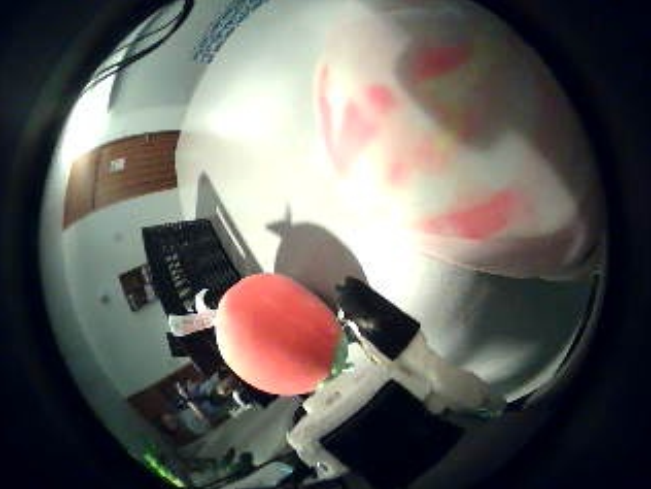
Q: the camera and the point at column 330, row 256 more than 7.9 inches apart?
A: no
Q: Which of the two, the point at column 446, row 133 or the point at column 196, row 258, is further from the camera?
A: point at column 196, row 258
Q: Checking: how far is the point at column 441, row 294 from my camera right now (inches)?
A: 3.6
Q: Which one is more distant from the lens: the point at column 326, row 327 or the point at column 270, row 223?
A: point at column 270, row 223
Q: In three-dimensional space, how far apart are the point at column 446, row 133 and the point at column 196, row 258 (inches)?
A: 13.0
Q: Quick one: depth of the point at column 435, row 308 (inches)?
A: 3.8
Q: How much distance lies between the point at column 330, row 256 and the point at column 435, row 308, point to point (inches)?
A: 3.7
